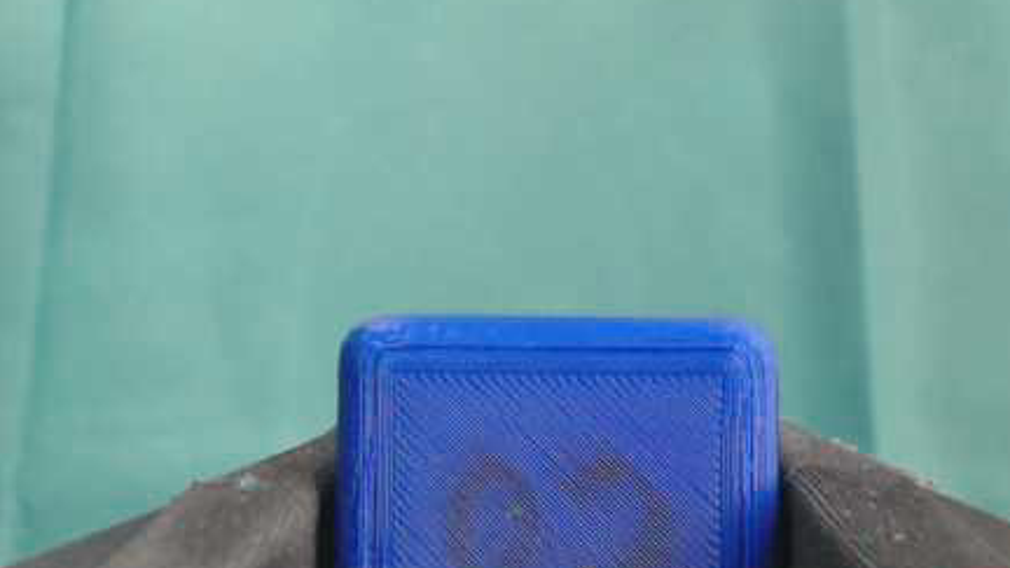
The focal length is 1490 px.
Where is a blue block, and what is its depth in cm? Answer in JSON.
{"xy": [555, 515], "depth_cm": 14.2}
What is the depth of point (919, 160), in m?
0.442
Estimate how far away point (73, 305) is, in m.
0.435
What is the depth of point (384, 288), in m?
0.436
